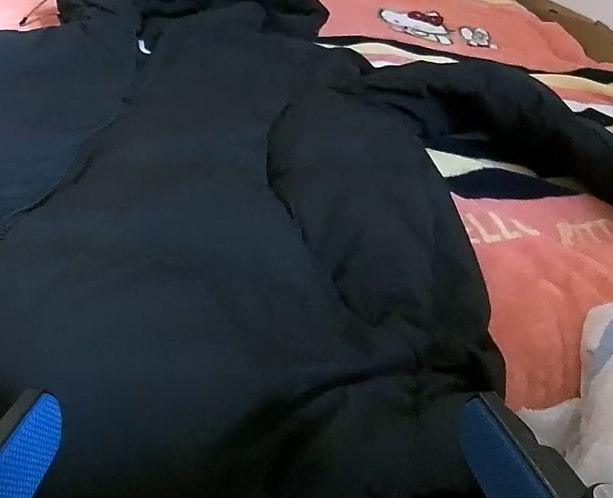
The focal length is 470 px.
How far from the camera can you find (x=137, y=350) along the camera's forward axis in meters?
0.155

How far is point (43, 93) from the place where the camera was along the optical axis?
383mm

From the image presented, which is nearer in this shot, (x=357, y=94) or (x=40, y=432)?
(x=40, y=432)

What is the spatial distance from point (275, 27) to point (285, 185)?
1.243 feet

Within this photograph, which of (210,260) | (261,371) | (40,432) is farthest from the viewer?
(210,260)

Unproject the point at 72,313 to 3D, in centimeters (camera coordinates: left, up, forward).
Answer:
(8.9, -2.4, 16.2)

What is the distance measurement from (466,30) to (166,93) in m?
0.701

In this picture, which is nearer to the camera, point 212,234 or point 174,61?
point 212,234

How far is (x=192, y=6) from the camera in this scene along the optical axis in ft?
1.925

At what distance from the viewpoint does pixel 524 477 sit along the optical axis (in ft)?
0.249

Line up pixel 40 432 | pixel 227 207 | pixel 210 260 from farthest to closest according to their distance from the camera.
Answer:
pixel 227 207 > pixel 210 260 > pixel 40 432

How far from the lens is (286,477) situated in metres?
0.135

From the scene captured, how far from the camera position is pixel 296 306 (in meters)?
0.206

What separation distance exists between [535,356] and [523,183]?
0.196 meters

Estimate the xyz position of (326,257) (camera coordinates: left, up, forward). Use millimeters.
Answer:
(-10, -4, 236)

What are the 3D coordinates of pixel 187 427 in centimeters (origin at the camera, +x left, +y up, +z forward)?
(3.8, -5.8, 14.1)

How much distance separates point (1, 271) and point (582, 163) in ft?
1.487

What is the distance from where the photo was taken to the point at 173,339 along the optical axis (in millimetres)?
163

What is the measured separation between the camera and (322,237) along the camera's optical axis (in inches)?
9.62

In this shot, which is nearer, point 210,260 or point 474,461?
point 474,461

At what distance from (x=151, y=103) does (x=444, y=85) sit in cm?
26.7

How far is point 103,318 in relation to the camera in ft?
0.535

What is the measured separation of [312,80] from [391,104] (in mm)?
92
